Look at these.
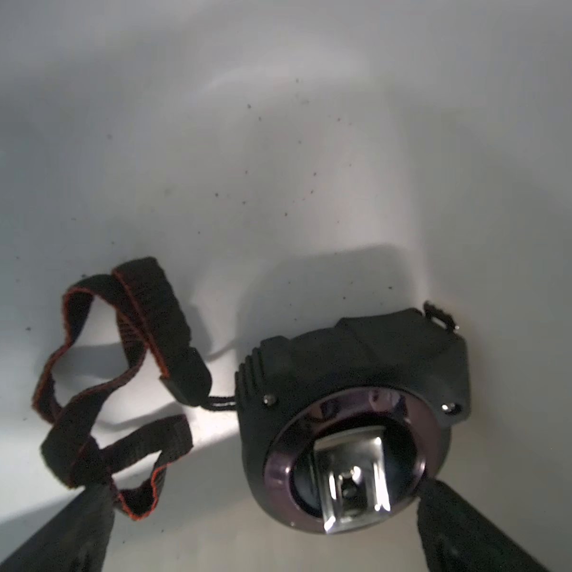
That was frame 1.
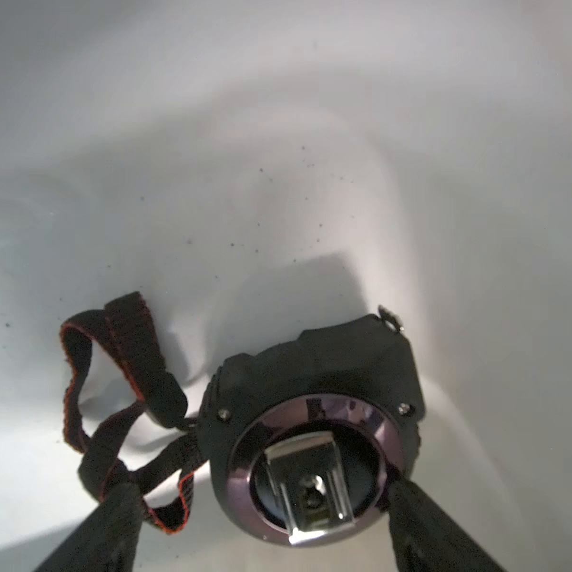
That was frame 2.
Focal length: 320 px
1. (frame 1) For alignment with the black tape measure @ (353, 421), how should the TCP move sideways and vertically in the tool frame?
right 2.3 centimeters; up 2.6 centimeters
